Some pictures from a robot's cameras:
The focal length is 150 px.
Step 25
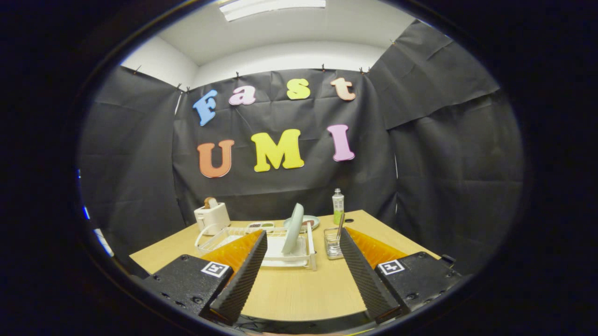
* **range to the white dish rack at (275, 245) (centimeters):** 51.3
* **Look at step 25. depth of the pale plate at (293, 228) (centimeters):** 39.3
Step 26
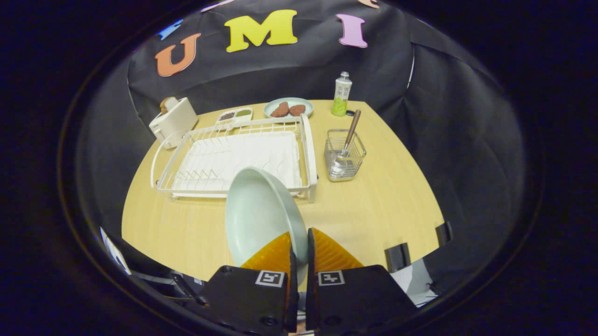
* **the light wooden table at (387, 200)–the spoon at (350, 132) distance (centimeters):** 20.4
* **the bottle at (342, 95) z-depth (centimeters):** 46.8
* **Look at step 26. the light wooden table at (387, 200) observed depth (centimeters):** 31.3
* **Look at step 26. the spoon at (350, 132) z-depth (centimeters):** 31.8
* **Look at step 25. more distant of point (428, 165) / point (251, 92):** point (251, 92)
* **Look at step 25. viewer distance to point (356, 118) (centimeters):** 101.4
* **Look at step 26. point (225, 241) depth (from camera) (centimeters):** 25.0
